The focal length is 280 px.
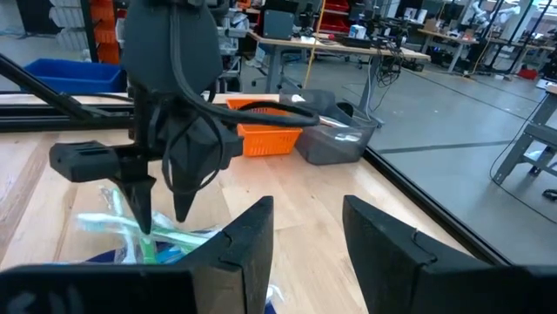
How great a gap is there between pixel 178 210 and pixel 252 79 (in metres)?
3.283

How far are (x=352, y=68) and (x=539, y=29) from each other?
334.0 centimetres

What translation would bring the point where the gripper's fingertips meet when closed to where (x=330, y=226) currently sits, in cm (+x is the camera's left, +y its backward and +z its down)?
(-6.0, -28.0, 7.6)

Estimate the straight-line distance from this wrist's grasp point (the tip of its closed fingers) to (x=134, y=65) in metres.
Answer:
0.143

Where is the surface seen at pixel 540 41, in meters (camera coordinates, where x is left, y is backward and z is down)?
(-4.663, -4.978, -2.088)

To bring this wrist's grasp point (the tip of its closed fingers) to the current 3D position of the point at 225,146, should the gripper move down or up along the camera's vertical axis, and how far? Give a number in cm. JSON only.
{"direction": "up", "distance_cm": 2.8}

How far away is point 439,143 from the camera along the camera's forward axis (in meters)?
2.874

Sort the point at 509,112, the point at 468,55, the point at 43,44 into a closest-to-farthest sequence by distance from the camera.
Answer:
the point at 43,44 → the point at 509,112 → the point at 468,55

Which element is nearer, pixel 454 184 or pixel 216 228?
pixel 216 228

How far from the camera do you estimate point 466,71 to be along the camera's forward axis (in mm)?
5819

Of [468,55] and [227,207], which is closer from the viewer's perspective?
[227,207]

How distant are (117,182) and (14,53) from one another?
12.409 feet

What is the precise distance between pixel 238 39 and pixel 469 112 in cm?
355.7

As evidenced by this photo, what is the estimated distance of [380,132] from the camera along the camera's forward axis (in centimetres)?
290.5

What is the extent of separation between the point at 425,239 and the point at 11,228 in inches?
16.26

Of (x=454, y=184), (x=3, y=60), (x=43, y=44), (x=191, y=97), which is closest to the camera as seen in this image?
(x=191, y=97)

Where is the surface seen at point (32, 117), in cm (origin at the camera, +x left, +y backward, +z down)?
(42.2, -47.4, -7.0)

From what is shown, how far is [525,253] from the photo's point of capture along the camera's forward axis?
166.6 centimetres

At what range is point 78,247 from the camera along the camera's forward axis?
0.989 feet

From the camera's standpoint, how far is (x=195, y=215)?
369mm

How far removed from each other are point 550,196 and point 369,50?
1928 millimetres

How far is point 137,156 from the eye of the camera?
0.246m

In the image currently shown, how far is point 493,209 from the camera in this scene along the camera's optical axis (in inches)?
79.01

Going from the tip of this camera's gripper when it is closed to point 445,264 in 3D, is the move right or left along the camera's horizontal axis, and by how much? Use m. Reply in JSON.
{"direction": "right", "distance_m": 0.023}

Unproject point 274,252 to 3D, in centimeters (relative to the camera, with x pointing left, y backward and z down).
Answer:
(0.6, -33.7, 11.3)

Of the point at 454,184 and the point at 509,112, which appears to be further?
the point at 509,112

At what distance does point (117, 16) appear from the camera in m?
2.094
